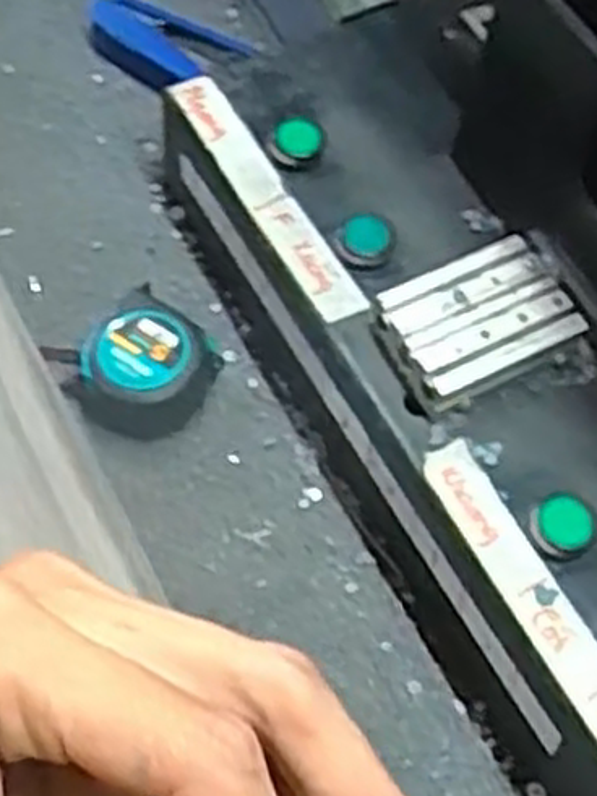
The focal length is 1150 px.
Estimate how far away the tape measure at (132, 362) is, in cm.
61.0
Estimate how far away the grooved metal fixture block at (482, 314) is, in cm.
53.9
